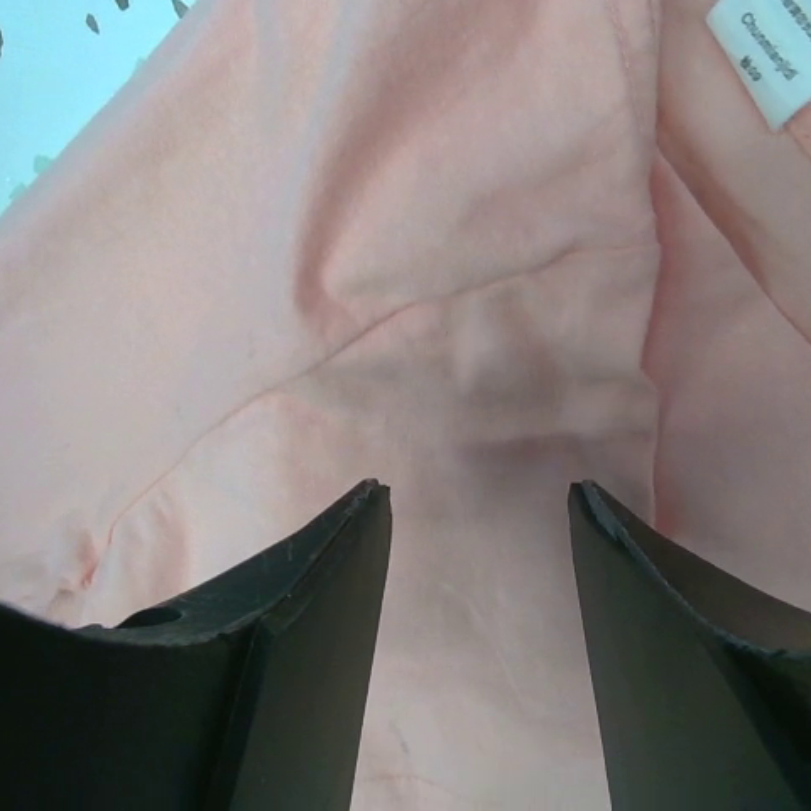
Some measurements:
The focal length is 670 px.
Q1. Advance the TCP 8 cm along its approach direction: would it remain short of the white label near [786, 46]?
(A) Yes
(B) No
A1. B

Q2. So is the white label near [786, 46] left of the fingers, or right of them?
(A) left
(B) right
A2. B

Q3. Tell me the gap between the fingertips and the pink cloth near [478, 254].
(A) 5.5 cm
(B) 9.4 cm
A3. A

